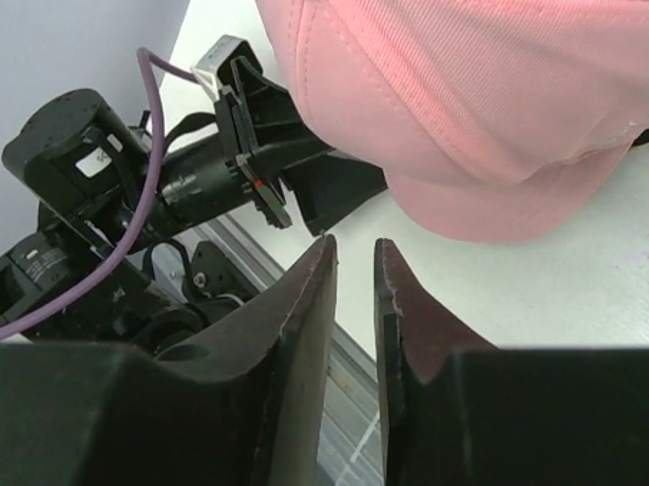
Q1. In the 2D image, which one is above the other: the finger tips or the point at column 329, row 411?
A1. The finger tips appear above the point at column 329, row 411 in the 2D image.

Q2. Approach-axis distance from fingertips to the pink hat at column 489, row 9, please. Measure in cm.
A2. 5.2 centimeters along the approach axis.

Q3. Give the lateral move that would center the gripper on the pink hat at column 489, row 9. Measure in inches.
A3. Something like 1.4 inches to the right.

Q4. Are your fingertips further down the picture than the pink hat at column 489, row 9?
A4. Yes.

